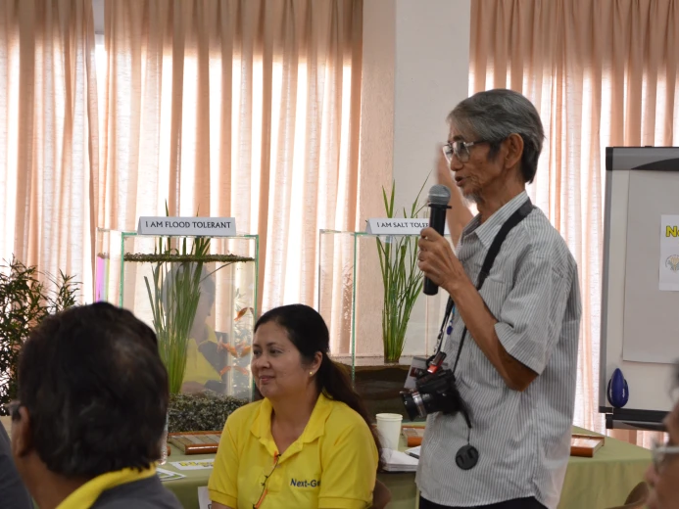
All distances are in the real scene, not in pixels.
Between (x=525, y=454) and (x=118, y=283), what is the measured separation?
158 cm

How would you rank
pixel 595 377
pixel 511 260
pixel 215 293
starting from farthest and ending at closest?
pixel 595 377 → pixel 215 293 → pixel 511 260

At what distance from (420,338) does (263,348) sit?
1067mm

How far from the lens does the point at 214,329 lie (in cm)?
284

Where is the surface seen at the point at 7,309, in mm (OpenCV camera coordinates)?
(-1664, 277, 4234)

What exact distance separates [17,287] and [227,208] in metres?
1.41

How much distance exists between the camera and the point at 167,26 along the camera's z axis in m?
4.86

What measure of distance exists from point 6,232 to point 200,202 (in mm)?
1073

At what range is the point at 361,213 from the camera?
501cm

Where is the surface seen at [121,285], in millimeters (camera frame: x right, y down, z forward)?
(-700, 99, 2707)

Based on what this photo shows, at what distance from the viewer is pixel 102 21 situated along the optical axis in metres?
4.85

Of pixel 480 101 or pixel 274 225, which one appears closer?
pixel 480 101

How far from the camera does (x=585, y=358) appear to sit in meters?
5.37

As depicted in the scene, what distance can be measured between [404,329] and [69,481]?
2.31m

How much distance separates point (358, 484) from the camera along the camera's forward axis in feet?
7.12

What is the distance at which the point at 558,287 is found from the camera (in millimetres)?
1645

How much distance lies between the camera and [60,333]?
104cm

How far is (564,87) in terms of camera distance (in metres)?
5.32

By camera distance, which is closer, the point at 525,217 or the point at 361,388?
the point at 525,217

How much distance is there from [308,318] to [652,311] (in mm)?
1184

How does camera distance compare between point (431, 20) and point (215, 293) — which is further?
point (431, 20)

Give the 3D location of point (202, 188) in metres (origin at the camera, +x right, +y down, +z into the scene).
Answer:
(-0.79, -0.38, 4.88)

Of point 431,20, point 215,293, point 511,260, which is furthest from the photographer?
point 431,20
